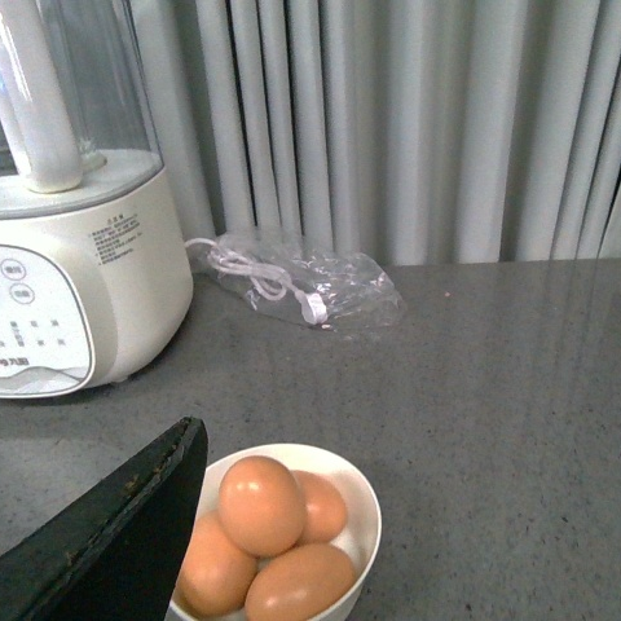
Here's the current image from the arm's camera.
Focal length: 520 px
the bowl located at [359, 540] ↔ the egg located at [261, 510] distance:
6.9 centimetres
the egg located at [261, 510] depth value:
24.9 centimetres
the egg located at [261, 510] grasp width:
4.1 centimetres
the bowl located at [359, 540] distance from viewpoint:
28.8 centimetres
